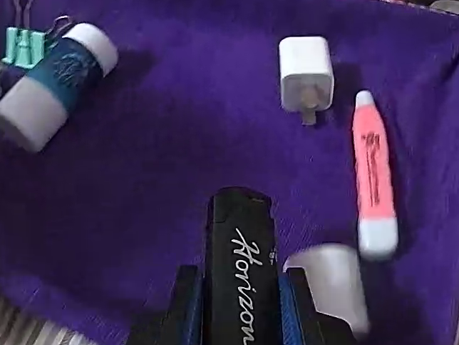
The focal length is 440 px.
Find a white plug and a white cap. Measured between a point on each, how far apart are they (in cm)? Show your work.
White plug: at (306, 75), depth ≈ 20.5 cm
White cap: at (333, 281), depth ≈ 14.5 cm
Difference across the image ≈ 8.3 cm
Depth difference = 20.5 − 14.5 = 6.0 cm
Total distance = √(difference across the image² + depth difference²) = √(8.3² + 6.0²) = 10.2 cm
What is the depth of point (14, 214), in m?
0.205
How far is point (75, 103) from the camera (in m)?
0.227
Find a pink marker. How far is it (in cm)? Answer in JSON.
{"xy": [373, 173], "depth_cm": 18.6}
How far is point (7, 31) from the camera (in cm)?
27.4
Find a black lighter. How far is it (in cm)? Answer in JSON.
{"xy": [242, 311], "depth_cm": 10.7}
